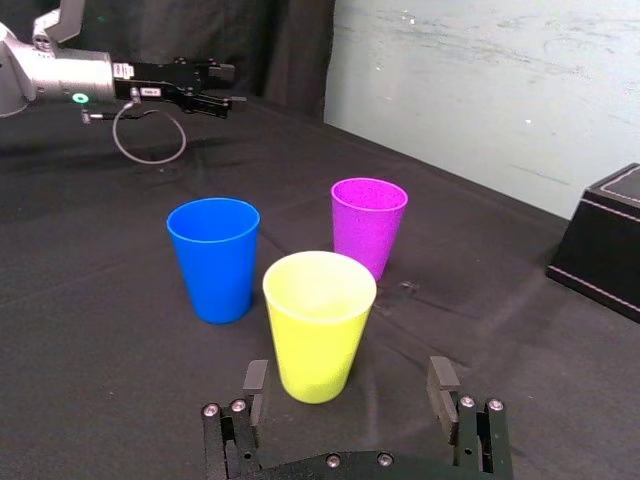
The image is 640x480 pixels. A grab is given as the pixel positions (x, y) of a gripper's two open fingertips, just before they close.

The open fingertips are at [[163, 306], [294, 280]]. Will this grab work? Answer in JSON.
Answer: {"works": false, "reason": "slips"}

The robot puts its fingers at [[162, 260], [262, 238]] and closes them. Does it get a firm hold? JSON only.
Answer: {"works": true}

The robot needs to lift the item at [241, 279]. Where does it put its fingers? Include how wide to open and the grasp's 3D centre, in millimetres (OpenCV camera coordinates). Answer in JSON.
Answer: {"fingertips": [[157, 258], [274, 247]], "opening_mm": 85, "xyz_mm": [-79, 5, 293]}

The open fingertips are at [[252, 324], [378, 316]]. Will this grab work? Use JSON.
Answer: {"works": true}

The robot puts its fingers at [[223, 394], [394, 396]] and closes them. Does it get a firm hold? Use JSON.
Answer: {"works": false, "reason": "misses"}

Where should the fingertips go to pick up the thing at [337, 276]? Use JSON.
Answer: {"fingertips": [[245, 315], [386, 325]]}

